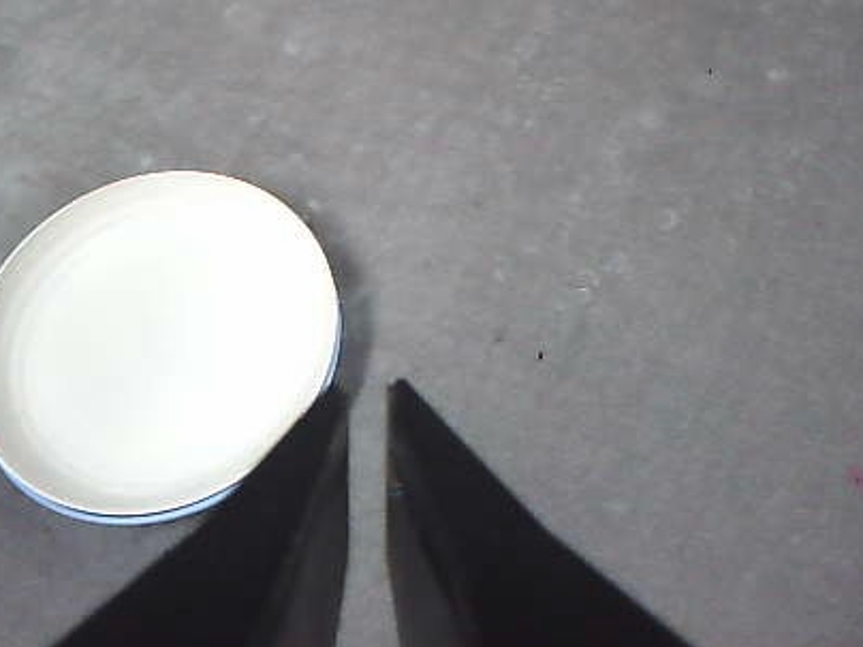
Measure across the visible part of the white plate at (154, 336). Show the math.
Real span ≈ 20.7 cm
Edge pixels: (12, 479), (285, 206)
Span in the image = √((285 − 12)² + (479 − 206)²) = 386 px
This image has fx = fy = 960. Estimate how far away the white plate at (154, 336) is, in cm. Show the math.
Distance = focal length × real span ÷ span in the image = 960 × 20.7 ÷ 386 = 51.5 cm
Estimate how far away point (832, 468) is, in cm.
46.5
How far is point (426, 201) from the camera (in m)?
0.589
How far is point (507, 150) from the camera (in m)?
0.605
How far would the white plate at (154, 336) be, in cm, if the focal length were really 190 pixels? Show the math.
Distance = focal length × real span ÷ span in the image = 190 × 20.7 ÷ 386 = 10.2 cm
